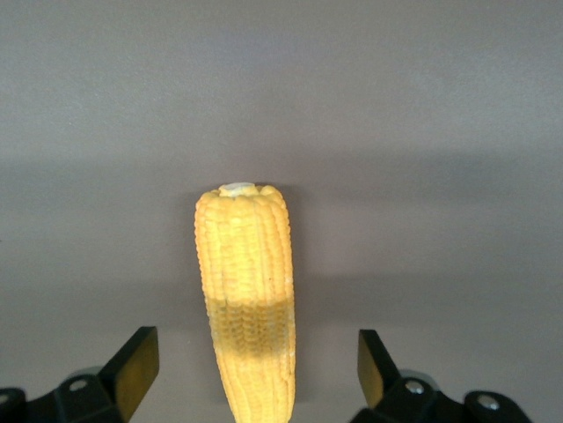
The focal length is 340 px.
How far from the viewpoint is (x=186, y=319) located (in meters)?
0.225

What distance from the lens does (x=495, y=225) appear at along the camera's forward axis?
0.207 meters

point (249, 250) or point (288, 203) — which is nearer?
point (249, 250)

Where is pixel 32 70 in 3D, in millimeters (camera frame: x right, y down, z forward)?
(-142, -80, 190)

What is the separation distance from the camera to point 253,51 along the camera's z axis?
18.6 centimetres

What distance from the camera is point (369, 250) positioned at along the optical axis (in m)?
0.212

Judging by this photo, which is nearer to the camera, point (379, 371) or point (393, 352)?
point (379, 371)

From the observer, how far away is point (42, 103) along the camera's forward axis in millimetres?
194

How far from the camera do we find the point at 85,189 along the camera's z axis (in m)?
0.205

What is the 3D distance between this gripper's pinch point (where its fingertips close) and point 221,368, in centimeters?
5.0

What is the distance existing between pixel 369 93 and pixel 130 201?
15.4 cm

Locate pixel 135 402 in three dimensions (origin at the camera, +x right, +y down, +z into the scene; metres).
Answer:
(-0.055, 0.071, 0.126)

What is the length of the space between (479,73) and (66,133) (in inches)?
9.39

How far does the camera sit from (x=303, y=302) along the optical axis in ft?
0.726

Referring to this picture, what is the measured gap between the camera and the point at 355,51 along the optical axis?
18.6 centimetres

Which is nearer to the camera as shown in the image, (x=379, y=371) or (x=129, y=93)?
(x=379, y=371)

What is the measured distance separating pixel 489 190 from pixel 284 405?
177 millimetres

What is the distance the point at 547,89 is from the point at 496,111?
29 millimetres

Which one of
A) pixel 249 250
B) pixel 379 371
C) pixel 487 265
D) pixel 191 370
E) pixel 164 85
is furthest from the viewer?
pixel 191 370

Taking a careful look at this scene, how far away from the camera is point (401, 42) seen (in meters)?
0.184

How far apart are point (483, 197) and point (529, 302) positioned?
0.080 metres

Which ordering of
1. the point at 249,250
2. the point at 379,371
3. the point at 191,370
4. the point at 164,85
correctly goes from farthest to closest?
the point at 191,370 → the point at 164,85 → the point at 249,250 → the point at 379,371

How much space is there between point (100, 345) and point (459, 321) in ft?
0.793

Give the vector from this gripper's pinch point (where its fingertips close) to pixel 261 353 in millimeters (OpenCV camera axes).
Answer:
(-1, 16, 20)

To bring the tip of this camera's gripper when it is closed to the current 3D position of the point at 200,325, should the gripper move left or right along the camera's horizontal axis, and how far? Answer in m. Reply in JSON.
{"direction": "left", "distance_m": 0.045}

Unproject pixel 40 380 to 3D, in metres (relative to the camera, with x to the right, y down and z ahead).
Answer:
(-0.171, 0.118, 0.237)

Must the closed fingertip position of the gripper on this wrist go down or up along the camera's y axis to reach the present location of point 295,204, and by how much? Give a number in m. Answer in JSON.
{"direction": "up", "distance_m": 0.065}
